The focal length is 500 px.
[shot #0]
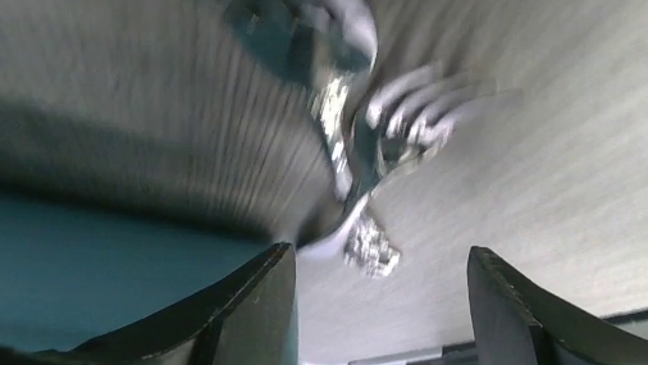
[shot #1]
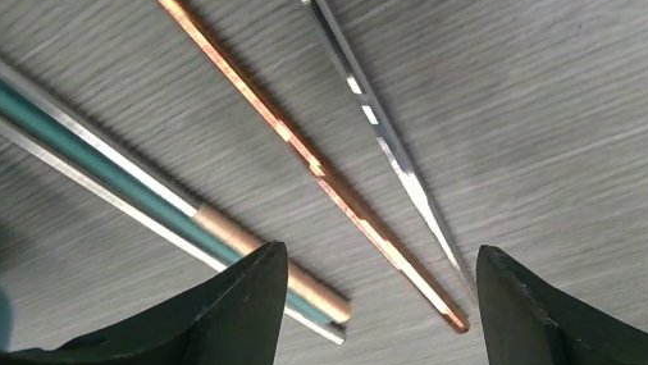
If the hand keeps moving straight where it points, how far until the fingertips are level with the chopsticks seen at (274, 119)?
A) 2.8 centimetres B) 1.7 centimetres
A) 2.8 centimetres
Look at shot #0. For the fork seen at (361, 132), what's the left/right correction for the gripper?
Left: 0.4 centimetres.
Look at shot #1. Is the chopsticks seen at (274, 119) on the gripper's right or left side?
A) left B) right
A) left
